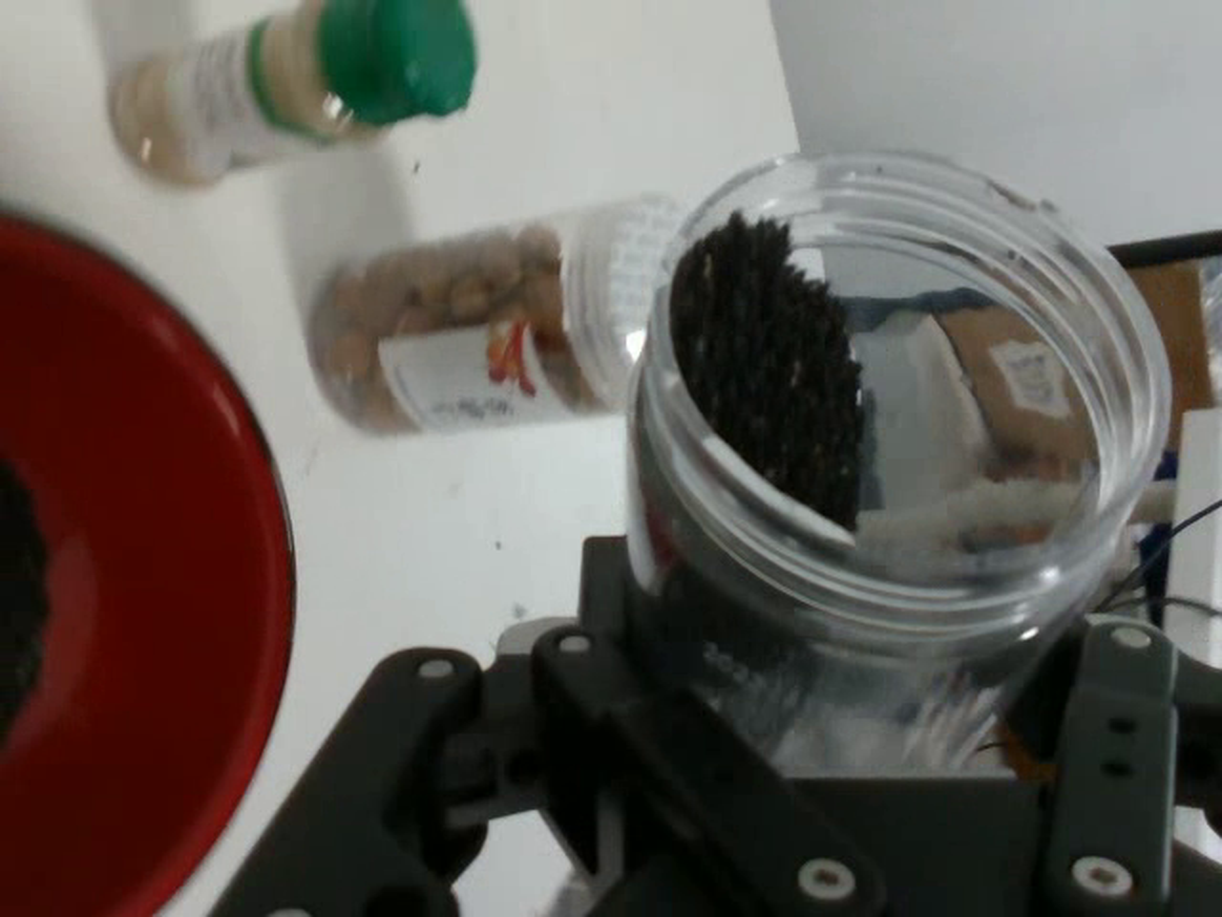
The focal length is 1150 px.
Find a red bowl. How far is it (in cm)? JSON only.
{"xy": [128, 430], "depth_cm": 27.7}
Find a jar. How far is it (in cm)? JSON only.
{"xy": [319, 75], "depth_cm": 28.5}
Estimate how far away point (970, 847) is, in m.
0.108
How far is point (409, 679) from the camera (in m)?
0.136
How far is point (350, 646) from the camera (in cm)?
38.5
